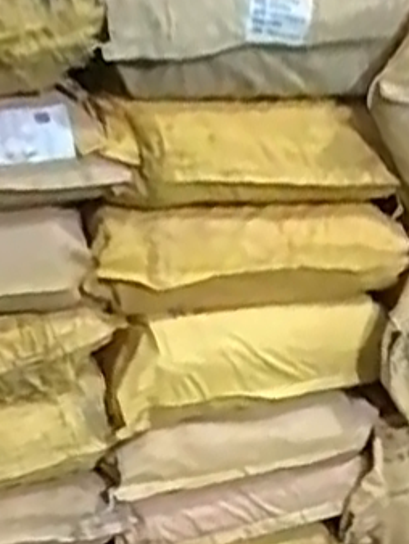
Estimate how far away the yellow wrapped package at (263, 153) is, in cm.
126.6
